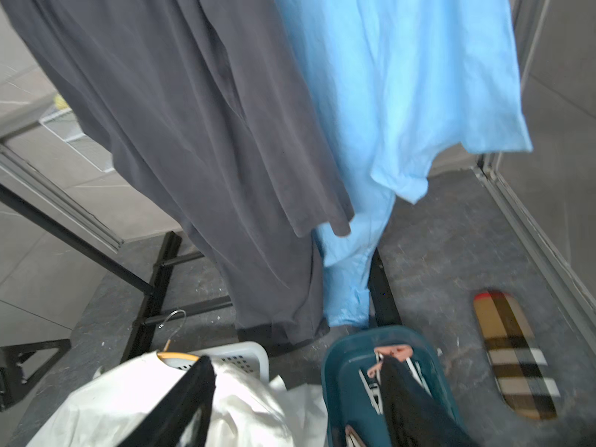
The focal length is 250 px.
Ignoring sideways offset, the teal tray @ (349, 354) is ahead of the fingertips along the tool axis by 8.9 in.
With the gripper as reference, the teal tray sits to the right.
